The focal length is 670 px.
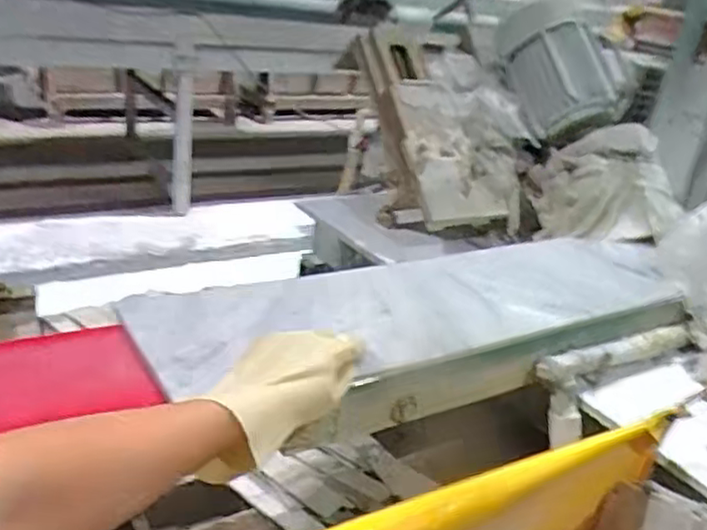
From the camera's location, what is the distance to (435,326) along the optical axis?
73.7 cm

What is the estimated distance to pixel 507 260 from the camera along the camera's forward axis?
915 mm

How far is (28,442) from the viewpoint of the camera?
1.152 feet

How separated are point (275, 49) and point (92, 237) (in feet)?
3.538

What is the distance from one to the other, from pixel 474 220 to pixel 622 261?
24.1cm

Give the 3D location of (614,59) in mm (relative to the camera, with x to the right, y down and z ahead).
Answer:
(501, -395, 1292)

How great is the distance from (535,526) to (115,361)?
405 mm

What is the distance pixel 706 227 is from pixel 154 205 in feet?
7.733

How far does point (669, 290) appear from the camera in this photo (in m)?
0.912

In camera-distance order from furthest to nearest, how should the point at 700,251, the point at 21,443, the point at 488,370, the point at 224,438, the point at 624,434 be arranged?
the point at 700,251
the point at 488,370
the point at 624,434
the point at 224,438
the point at 21,443

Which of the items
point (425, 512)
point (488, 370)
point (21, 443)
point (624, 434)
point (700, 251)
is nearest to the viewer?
point (21, 443)

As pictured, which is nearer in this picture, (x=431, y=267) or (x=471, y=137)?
(x=431, y=267)

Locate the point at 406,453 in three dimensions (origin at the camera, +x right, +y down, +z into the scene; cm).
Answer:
(7.8, 27.8, 98.9)

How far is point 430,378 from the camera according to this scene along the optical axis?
658mm

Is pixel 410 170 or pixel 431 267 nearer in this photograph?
pixel 431 267

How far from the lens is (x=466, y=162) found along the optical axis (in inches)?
43.80

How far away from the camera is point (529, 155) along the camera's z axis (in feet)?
4.057

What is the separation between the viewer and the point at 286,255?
282.9 centimetres

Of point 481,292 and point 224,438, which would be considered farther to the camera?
point 481,292

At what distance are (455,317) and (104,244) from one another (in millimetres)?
2221

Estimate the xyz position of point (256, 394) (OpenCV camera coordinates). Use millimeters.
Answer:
(-72, 96, 496)

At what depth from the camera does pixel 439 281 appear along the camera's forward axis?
80.3 cm

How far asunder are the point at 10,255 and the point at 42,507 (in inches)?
87.73
